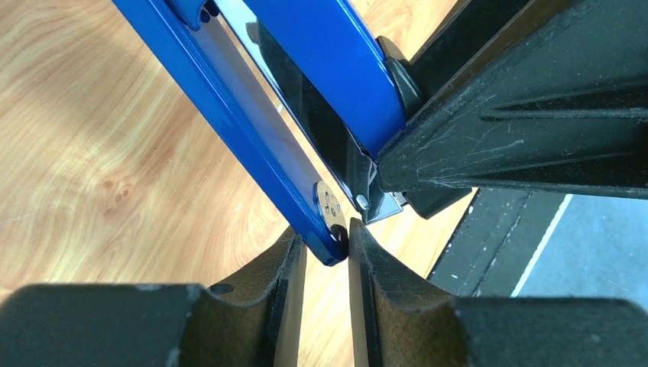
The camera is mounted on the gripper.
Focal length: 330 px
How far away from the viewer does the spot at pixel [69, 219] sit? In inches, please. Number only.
8.2

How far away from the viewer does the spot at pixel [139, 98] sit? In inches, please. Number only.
8.4

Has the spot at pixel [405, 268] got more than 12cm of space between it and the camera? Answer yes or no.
No.

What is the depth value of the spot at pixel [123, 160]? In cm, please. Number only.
21.5

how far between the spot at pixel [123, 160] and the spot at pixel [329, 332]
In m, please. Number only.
0.218

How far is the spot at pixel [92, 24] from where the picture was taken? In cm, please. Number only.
19.7

